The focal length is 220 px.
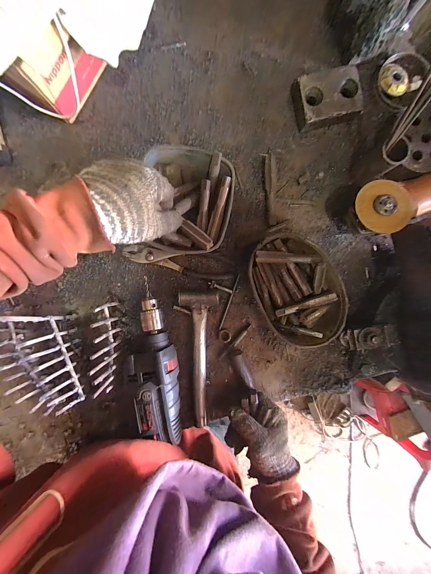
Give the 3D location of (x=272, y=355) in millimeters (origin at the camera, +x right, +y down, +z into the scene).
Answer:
(106, 129, 423)

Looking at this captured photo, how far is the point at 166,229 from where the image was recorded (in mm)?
307

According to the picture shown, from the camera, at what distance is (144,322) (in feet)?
1.221

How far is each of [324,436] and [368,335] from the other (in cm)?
124.3

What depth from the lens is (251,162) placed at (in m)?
0.406

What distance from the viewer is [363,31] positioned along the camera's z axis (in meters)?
0.346

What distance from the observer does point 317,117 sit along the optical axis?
1.228ft

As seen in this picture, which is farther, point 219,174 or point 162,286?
point 162,286

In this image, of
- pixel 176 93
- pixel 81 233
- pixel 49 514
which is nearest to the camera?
pixel 49 514

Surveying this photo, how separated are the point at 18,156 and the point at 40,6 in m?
0.222

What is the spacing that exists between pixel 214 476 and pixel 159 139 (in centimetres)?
50.2

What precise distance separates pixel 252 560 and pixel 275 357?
0.875 ft

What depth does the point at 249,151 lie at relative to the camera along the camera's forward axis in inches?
15.91

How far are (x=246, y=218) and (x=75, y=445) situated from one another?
515 mm

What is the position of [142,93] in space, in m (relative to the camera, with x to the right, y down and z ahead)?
(-0.126, -0.331, 0.385)

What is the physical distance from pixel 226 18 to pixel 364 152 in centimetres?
32.3

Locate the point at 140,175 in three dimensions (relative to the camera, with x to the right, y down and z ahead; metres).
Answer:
(-0.084, -0.125, 0.253)

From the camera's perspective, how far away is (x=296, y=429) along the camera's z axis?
127.5cm

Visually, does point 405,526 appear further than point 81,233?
Yes

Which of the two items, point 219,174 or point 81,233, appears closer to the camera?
point 81,233

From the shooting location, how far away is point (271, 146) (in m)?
0.404

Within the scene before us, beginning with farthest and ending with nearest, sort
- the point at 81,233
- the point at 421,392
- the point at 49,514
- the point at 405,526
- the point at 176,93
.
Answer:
the point at 405,526 > the point at 176,93 > the point at 421,392 > the point at 81,233 > the point at 49,514

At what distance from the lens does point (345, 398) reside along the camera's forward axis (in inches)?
49.98
